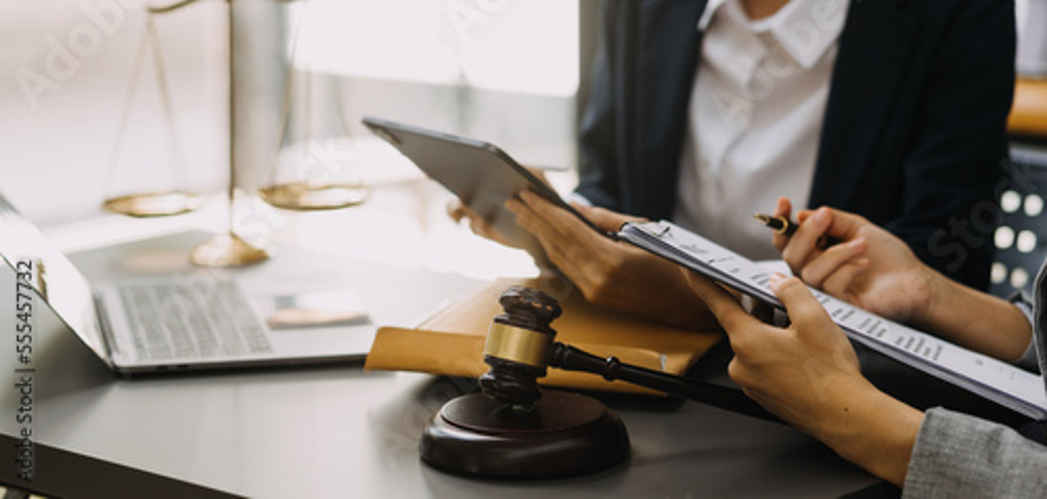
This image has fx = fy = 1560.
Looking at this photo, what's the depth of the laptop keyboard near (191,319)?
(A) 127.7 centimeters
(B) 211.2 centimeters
A

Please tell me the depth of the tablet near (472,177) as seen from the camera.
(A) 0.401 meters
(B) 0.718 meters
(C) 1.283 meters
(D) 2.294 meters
C

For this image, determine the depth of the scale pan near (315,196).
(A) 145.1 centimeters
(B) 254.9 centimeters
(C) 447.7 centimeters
A

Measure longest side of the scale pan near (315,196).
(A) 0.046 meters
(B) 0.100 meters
B

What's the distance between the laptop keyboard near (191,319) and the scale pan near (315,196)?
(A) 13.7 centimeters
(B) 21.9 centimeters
B

